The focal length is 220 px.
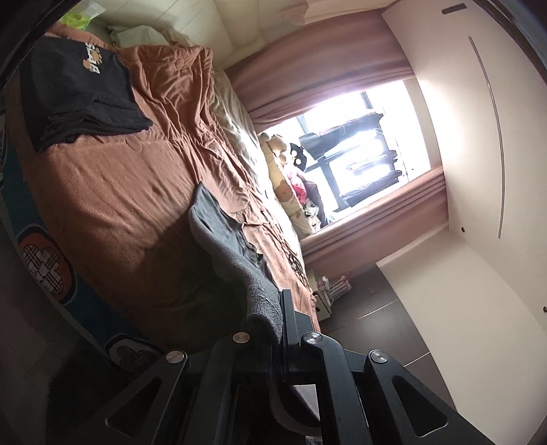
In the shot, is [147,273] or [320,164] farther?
[320,164]

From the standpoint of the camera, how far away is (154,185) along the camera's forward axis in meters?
0.407

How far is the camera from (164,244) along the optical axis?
34.7cm

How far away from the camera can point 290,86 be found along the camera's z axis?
1.435 meters

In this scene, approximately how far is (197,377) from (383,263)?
2.719 metres

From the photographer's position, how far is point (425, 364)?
1.151 meters

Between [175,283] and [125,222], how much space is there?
13.0 centimetres

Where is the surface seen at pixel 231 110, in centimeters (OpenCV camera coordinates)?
(-29.3, -79.2, 134.1)

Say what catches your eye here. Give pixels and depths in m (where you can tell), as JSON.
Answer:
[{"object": "dark grey garment", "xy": [225, 220]}, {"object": "grey sock", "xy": [238, 255]}, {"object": "brown bedspread", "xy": [134, 171], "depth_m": 0.355}]

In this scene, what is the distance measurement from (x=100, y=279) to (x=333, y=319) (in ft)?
7.336

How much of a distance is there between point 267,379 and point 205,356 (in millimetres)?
26

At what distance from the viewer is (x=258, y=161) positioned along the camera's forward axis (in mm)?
1437

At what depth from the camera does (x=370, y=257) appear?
2.280 m

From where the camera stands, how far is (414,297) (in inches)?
69.82

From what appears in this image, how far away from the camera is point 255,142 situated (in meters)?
1.614

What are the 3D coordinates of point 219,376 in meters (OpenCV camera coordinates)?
(-0.018, 0.049, 0.054)

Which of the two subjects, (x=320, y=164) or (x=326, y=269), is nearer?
(x=326, y=269)
